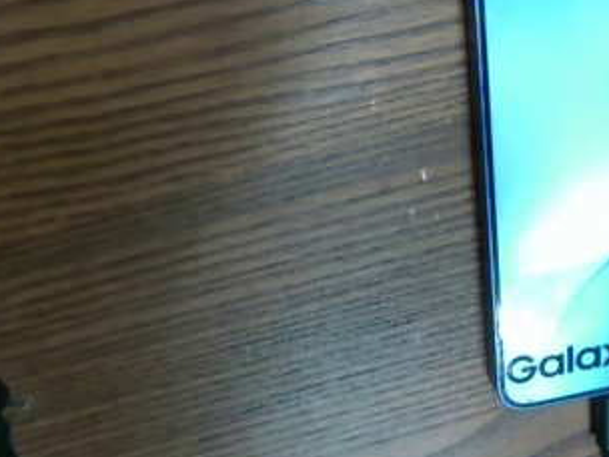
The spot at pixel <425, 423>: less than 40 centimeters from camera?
Yes.

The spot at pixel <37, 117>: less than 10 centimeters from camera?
No.

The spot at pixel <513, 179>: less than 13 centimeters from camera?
No.

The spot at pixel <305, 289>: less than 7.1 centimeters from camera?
No.

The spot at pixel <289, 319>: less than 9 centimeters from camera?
No.

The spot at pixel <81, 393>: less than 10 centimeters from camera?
No.

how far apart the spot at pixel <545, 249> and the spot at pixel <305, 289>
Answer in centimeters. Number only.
6.5

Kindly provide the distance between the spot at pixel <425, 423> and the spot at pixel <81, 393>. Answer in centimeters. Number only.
9.8

